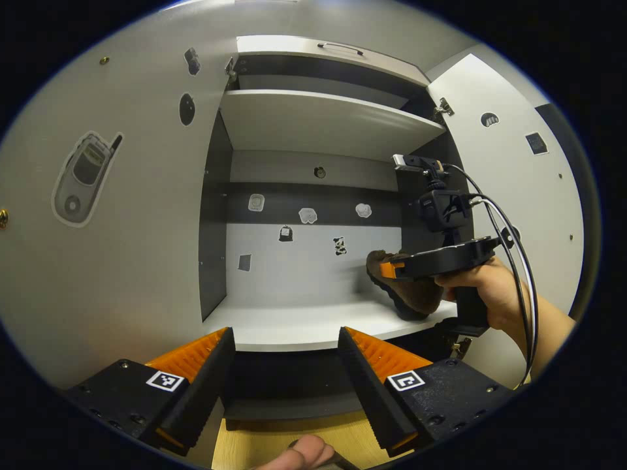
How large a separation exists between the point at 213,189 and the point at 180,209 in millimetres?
197

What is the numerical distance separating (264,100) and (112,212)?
378 mm

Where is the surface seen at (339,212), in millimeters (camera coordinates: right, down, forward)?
(73, -70, 564)

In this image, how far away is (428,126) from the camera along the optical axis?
375mm

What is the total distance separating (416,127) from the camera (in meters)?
0.39

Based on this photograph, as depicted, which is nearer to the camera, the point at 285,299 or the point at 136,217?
the point at 136,217

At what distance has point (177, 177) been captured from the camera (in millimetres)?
163

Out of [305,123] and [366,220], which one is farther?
[366,220]

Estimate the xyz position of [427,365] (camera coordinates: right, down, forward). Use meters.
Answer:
(0.060, 0.071, 0.072)

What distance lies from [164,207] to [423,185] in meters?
0.56

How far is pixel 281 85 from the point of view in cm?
43.8

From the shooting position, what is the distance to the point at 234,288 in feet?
1.61

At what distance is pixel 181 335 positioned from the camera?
161 mm

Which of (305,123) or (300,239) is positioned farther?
(300,239)

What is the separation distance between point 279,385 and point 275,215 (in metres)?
0.47

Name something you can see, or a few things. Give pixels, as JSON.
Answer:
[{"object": "phone sticker", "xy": [82, 179]}, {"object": "pale wood floor", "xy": [254, 443]}]

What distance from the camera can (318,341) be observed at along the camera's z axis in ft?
0.78

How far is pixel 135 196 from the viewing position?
99 millimetres
